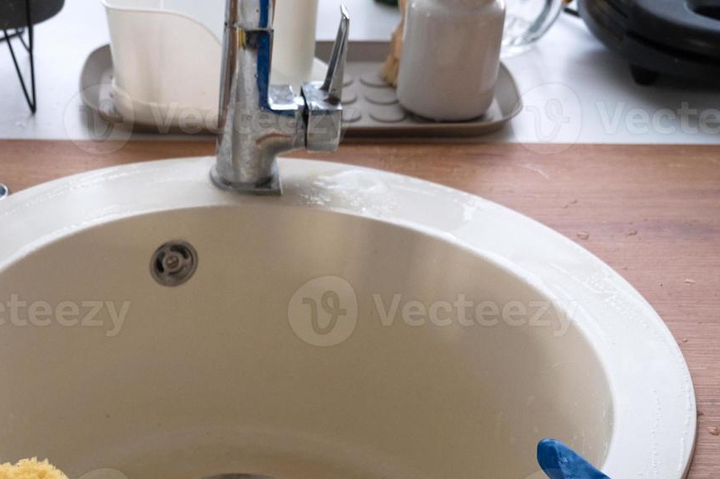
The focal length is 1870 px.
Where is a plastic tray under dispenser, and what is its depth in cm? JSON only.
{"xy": [355, 100], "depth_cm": 150.5}
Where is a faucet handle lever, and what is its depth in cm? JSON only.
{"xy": [327, 97], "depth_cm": 130.3}
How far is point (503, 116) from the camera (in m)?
1.48
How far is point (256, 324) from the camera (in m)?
1.41
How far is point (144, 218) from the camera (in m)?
1.33
